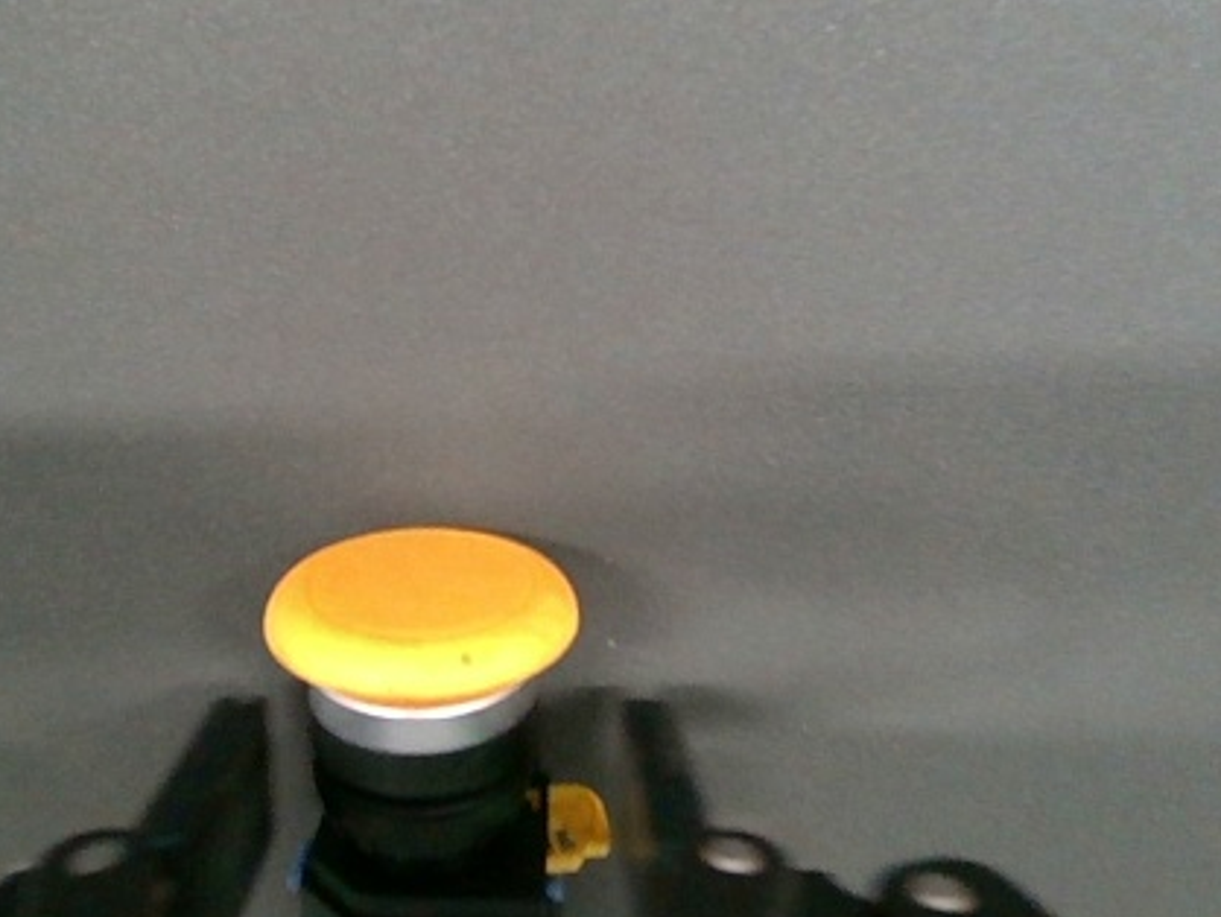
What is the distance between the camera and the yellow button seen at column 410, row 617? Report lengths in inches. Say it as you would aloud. Five inches
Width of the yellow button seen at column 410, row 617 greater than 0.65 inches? Yes
